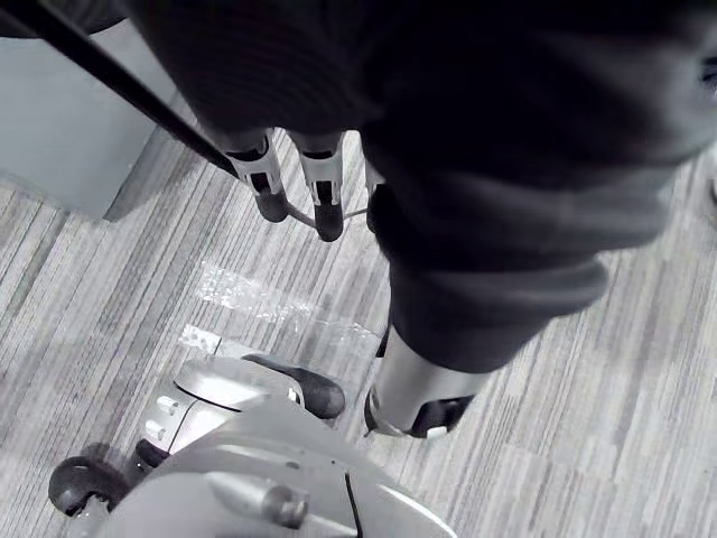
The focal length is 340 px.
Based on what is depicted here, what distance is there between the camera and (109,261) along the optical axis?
0.530m

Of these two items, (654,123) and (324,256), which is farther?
(324,256)

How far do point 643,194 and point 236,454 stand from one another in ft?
0.587

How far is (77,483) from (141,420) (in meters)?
0.104

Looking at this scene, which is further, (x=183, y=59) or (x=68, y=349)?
(x=68, y=349)

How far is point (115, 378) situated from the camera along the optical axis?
526 millimetres

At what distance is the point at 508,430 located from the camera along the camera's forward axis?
2.126ft

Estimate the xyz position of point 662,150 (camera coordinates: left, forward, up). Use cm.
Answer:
(-3.9, 4.4, 1.7)

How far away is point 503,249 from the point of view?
6.1cm

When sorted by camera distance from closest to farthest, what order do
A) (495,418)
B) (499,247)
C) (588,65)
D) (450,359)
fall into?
(588,65)
(499,247)
(450,359)
(495,418)

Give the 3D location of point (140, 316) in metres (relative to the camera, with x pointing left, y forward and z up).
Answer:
(0.359, 0.534, -0.055)

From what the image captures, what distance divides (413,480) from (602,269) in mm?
639

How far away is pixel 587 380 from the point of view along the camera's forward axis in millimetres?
693

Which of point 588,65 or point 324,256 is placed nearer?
point 588,65

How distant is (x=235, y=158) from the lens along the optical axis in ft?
0.414

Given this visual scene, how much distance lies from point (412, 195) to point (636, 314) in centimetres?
88.5

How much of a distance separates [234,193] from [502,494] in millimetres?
733

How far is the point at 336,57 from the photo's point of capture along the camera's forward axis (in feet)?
0.178

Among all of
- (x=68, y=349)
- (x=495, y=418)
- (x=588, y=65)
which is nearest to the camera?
(x=588, y=65)

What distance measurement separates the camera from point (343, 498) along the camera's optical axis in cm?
15.4

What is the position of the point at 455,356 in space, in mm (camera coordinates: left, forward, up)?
(-30, 116, -26)

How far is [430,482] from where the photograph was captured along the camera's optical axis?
24.15 inches

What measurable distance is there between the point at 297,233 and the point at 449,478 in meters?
0.520
